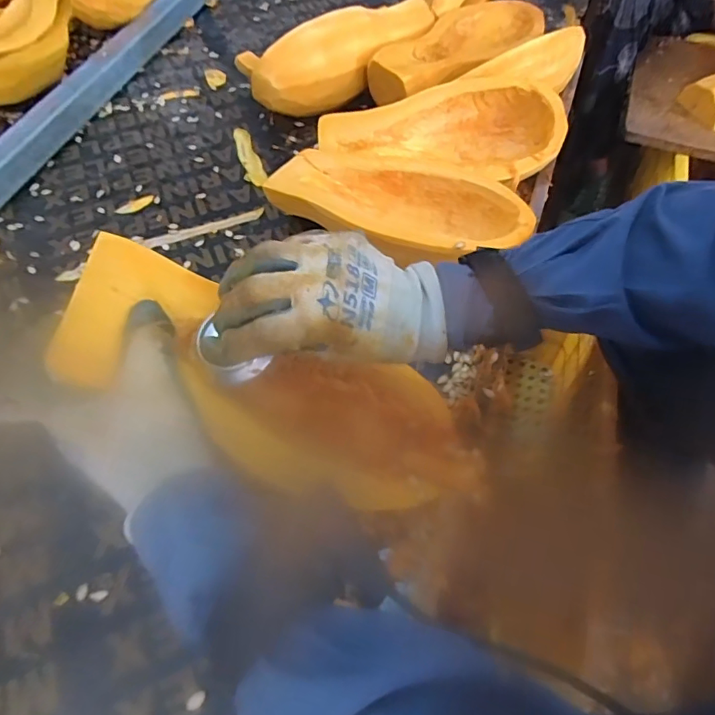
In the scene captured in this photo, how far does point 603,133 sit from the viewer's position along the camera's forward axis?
901mm

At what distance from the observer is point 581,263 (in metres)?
0.296

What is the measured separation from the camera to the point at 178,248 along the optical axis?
64.1 cm

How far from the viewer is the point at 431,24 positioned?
2.572 feet

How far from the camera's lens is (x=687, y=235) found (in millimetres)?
278

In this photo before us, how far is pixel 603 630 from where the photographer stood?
65.9 centimetres

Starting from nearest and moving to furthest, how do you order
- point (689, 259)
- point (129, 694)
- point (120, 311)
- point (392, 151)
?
1. point (689, 259)
2. point (120, 311)
3. point (129, 694)
4. point (392, 151)

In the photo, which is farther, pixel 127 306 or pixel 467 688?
pixel 127 306

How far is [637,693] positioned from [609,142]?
91.4 centimetres

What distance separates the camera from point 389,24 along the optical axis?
28.87 inches

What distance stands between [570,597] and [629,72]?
0.865m

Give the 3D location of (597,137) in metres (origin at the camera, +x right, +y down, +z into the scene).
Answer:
(0.466, -0.427, 0.905)

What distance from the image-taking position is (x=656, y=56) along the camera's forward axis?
833 millimetres

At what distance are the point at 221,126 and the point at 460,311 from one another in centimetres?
62.6

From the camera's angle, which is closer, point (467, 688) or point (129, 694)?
point (467, 688)

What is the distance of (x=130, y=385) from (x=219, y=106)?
67.0 centimetres

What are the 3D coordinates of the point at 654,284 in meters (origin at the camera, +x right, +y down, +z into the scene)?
(0.186, -0.046, 0.290)

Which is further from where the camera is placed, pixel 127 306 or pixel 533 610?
pixel 533 610

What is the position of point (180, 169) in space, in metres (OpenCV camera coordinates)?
(-0.244, -0.268, 0.729)

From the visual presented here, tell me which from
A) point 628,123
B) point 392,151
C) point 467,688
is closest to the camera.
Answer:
point 467,688

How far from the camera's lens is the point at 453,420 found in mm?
474

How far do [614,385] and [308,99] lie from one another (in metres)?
0.569

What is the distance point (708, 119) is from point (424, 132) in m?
0.452
